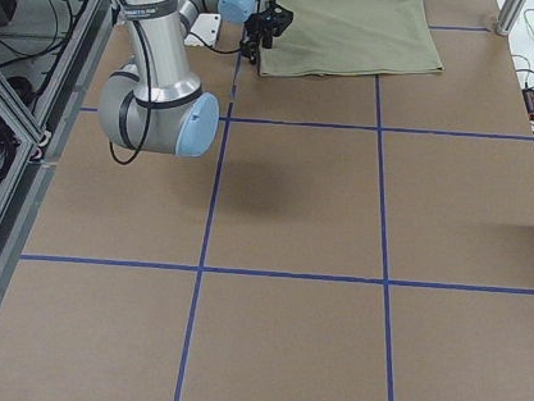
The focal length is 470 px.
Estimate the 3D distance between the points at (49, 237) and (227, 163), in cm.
43.1
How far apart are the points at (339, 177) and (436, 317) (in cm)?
37.0
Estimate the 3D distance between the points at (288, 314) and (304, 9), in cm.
90.7
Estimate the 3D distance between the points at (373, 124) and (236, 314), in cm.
58.2
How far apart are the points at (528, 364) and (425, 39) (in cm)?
88.5
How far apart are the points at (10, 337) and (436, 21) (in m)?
1.364
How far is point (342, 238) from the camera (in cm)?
105.8
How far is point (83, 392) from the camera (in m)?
0.886
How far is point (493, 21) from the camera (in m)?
1.445
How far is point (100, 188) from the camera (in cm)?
112.8
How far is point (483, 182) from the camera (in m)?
1.142
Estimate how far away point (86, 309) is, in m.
0.969
